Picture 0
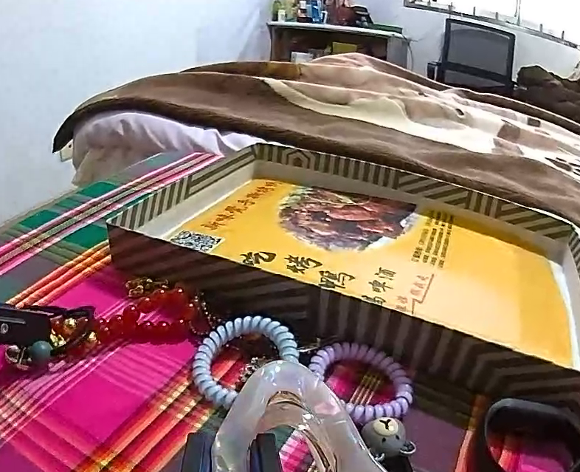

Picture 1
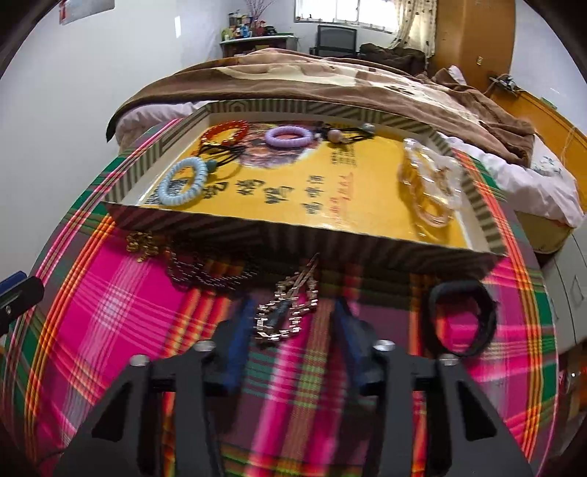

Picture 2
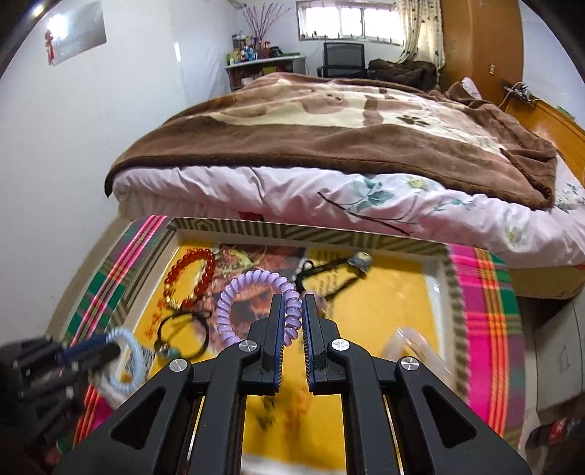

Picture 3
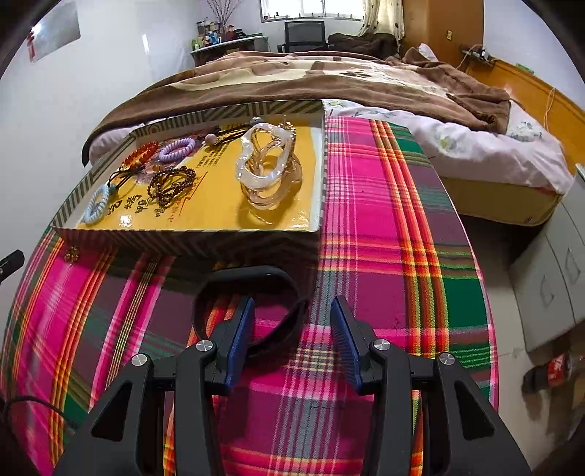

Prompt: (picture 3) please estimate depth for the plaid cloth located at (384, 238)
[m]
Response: 0.15 meters from the camera.

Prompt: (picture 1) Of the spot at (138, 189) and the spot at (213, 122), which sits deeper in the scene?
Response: That's the spot at (213, 122).

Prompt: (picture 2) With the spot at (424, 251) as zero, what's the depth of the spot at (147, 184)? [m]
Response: 0.29 meters farther.

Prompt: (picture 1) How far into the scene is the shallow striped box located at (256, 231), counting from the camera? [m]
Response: It's 0.13 meters away.

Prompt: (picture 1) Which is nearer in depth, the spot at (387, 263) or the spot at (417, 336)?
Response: The spot at (417, 336), it seems.

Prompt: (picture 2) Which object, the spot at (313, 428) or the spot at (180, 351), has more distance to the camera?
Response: the spot at (180, 351)

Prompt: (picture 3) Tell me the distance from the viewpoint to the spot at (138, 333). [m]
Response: Looks like 0.12 meters.

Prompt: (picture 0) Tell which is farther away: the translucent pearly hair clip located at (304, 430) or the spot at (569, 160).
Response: The farther one is the spot at (569, 160).

